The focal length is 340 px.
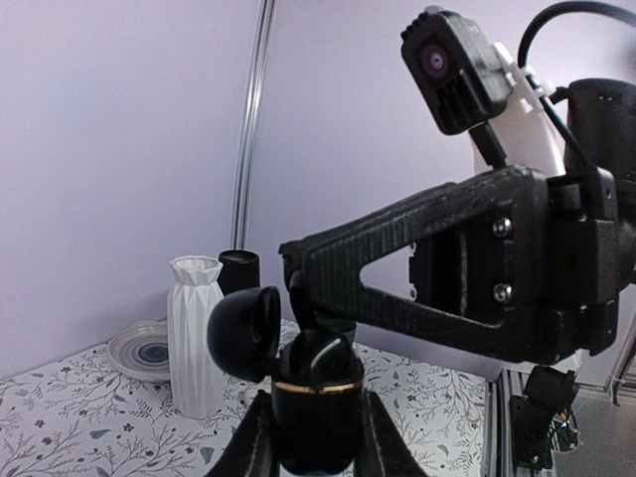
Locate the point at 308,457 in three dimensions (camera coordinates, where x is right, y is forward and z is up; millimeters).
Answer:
(-2, 69, -53)

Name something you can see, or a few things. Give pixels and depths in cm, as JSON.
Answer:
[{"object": "case", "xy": [318, 403], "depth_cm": 6.7}]

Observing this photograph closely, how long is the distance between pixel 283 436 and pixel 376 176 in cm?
70.8

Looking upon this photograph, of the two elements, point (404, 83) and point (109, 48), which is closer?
point (109, 48)

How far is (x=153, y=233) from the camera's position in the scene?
664 mm

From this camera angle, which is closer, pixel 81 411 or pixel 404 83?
pixel 81 411

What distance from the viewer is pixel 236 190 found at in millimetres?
883

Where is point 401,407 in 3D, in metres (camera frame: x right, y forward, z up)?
(0.151, 0.522, -0.301)

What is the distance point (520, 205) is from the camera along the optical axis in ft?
0.309

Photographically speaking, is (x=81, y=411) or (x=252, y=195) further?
(x=252, y=195)

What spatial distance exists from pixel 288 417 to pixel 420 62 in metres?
0.141

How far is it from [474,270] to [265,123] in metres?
0.825

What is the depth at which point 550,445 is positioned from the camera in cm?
39.0

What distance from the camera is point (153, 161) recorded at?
629mm

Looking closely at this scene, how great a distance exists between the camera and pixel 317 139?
2.598 ft

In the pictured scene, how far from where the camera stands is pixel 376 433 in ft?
0.218

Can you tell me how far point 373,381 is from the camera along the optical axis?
602mm

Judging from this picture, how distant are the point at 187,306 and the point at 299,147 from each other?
52.8cm
